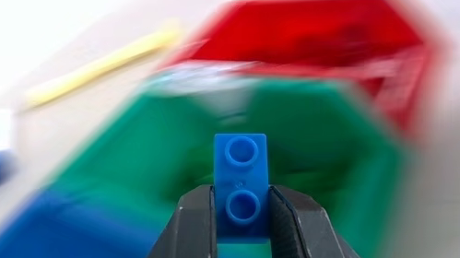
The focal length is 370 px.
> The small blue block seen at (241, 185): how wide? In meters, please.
0.014 m
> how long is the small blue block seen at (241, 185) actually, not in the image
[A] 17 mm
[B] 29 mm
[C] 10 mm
[B] 29 mm
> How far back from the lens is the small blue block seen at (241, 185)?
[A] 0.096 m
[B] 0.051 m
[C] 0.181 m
[A] 0.096 m
